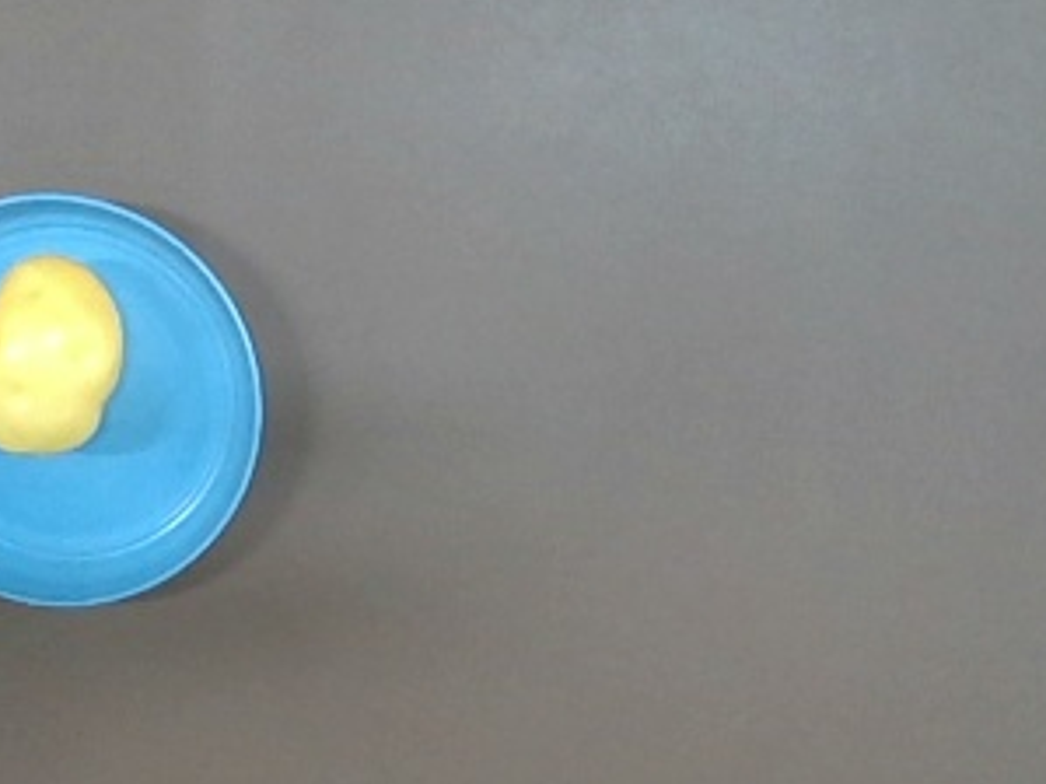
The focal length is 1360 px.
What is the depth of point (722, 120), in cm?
63.3
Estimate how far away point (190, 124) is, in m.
0.639
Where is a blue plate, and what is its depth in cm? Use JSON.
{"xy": [96, 526], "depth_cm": 66.9}
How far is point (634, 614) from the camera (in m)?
0.672
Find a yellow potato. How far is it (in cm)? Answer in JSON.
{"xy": [50, 337], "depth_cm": 61.2}
